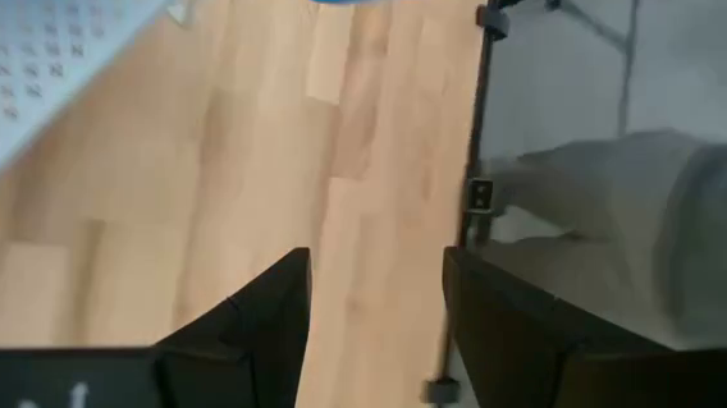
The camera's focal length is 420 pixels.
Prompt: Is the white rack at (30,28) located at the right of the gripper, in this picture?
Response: No

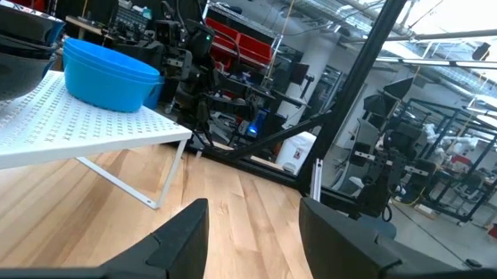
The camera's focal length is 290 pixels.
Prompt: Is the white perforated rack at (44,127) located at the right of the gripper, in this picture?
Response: No

